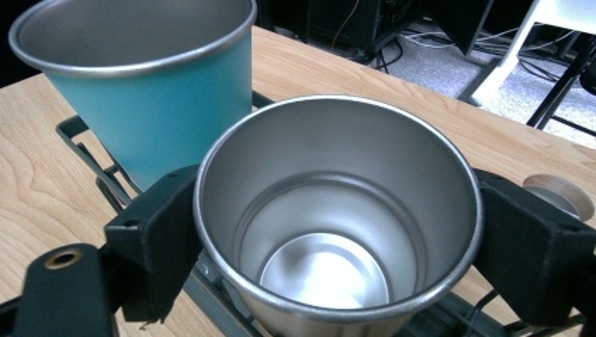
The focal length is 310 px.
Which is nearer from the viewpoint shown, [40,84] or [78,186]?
[78,186]

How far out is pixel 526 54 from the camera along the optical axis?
5.323 ft

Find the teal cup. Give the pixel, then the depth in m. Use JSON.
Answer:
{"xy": [155, 90], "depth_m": 0.095}

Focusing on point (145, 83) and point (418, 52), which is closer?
point (145, 83)

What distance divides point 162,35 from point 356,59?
154.8 cm

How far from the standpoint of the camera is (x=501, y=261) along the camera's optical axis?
73 millimetres

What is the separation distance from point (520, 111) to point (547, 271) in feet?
5.10

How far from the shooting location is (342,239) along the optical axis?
137 millimetres

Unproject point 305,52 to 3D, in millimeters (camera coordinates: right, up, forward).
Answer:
(11, 160, 421)

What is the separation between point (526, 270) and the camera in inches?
2.59

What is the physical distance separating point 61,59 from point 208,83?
0.07 m

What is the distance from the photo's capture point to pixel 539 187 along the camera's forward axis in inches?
10.74

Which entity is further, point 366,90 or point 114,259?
point 366,90

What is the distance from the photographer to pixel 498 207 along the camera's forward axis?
0.240 ft

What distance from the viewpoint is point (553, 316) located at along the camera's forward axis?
0.210 feet

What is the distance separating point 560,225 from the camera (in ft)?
0.20

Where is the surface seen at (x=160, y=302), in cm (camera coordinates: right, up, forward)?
(-3.0, -3.0, 6.7)

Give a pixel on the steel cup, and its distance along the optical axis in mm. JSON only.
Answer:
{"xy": [338, 232], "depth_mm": 137}

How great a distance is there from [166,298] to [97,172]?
0.10 metres
